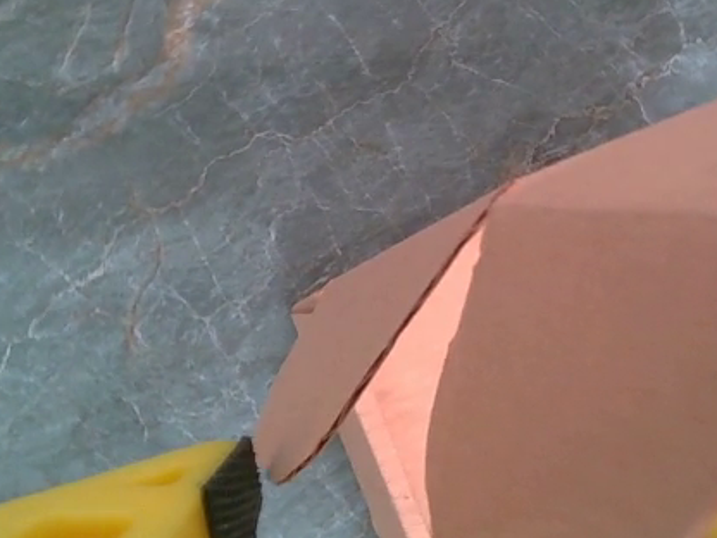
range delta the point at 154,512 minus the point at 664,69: -16.5 cm
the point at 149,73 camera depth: 19.5 cm
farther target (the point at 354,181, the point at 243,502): The point at 354,181
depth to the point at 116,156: 19.2 cm
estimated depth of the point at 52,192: 18.8 cm
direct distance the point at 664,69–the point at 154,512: 23.5 cm
